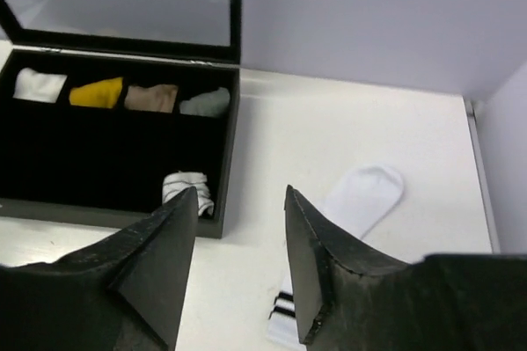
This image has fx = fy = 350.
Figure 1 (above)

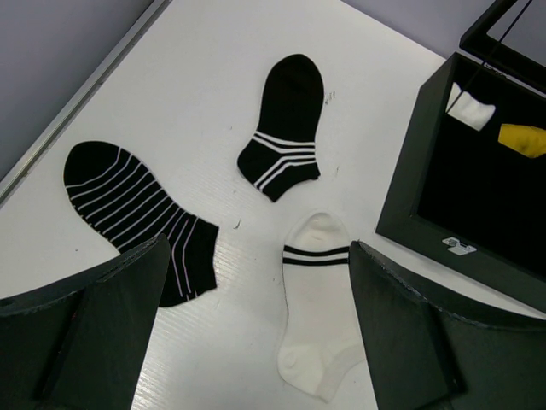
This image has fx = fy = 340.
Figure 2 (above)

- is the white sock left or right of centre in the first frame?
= left
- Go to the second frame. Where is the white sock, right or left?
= right
